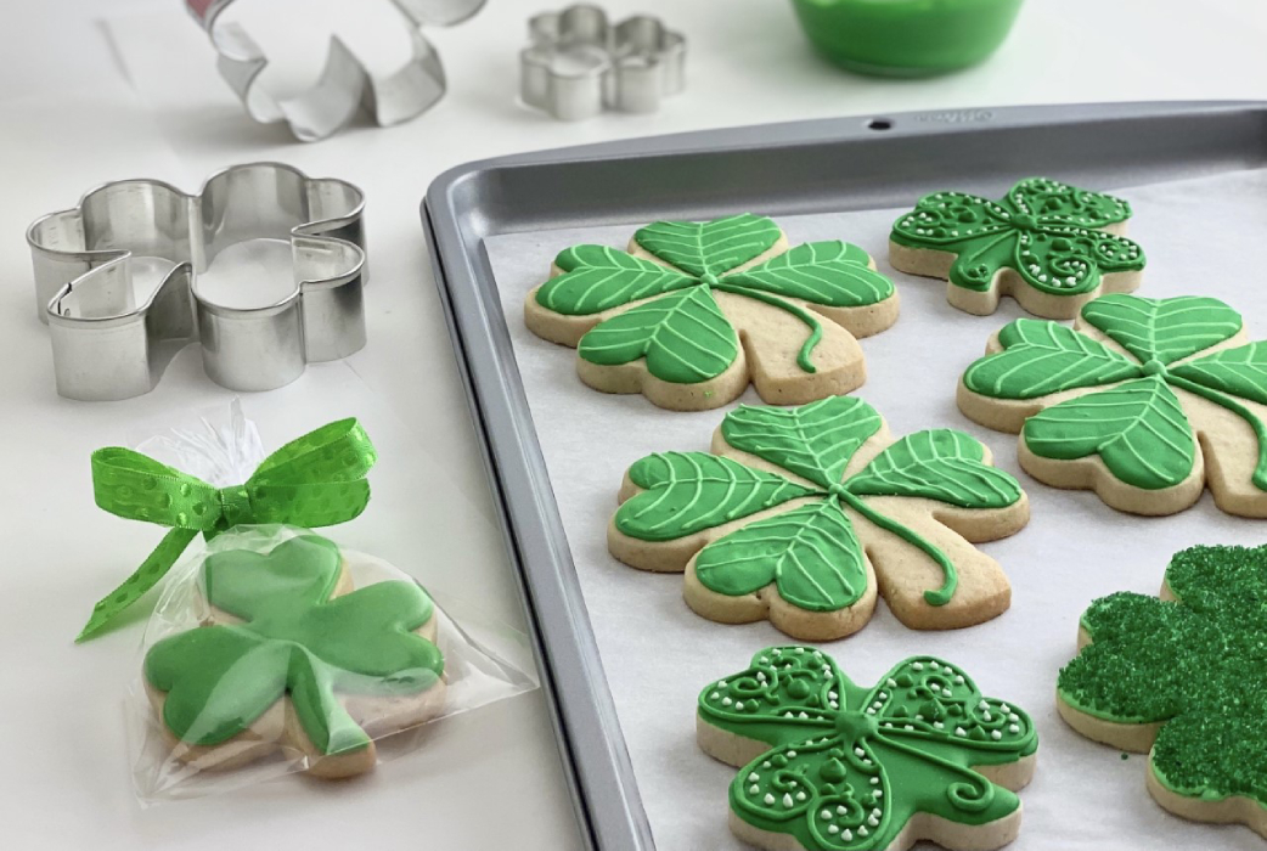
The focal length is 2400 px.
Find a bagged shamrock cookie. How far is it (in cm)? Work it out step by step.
Position in the image: (281, 616)
Opposite edges: (102, 450), (415, 747)
Size in the image = sqrt((415 - 102)**2 + (747 - 450)**2) = 431 px
Actual size ~ 10.0 cm
Depth = focal length * actual size / size in the image = 2400 * 10.0 / 431 = 55.7 cm
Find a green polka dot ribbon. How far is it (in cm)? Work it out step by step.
Position in the image: (214, 511)
Opposite edges: (108, 511), (376, 455)
Size in the image = sqrt((376 - 108)**2 + (511 - 455)**2) = 274 px
Actual size ~ 6.7 cm
Depth = focal length * actual size / size in the image = 2400 * 6.7 / 274 = 58.7 cm
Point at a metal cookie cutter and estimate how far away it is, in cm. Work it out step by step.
Position in the image: (174, 255)
Opposite edges: (37, 302), (364, 255)
Size in the image = sqrt((364 - 37)**2 + (302 - 255)**2) = 330 px
Actual size ~ 9.4 cm
Depth = focal length * actual size / size in the image = 2400 * 9.4 / 330 = 68.4 cm
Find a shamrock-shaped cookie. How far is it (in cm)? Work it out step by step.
Position in the image: (823, 522)
Opposite edges: (619, 511), (1018, 529)
Size in the image = sqrt((1018 - 619)**2 + (529 - 511)**2) = 399 px
Actual size ~ 10.0 cm
Depth = focal length * actual size / size in the image = 2400 * 10.0 / 399 = 60.2 cm
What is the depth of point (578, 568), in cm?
59.6
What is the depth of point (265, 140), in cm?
82.1
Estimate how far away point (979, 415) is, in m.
0.65
